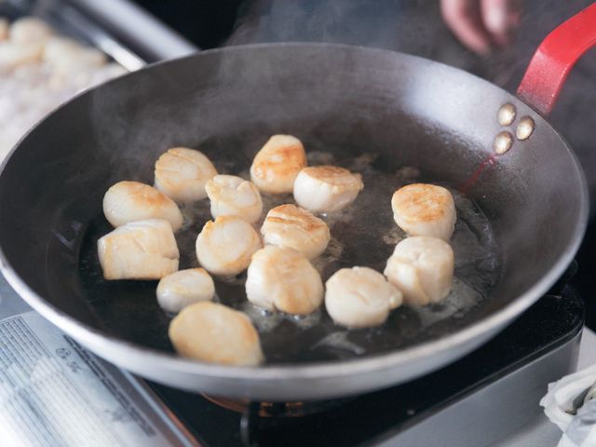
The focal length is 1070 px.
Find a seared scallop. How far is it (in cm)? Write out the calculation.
Position in the image: (215, 335)
Endpoints: (170, 322), (262, 351)
Size in the image = √((262 − 170)² + (351 − 322)²) = 96 px
Actual size ≈ 4.6 cm
Depth = focal length × actual size / size in the image = 1070 × 4.6 / 96 = 51.3 cm
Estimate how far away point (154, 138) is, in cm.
69.4
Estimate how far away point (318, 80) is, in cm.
71.6
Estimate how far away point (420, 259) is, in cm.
56.2
